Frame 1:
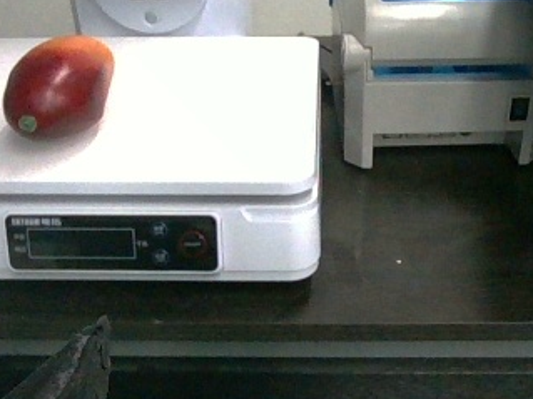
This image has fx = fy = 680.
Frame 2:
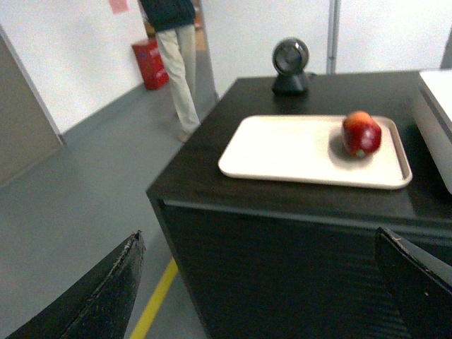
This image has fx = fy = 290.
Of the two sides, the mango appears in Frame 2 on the right.
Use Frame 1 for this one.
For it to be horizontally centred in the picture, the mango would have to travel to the right.
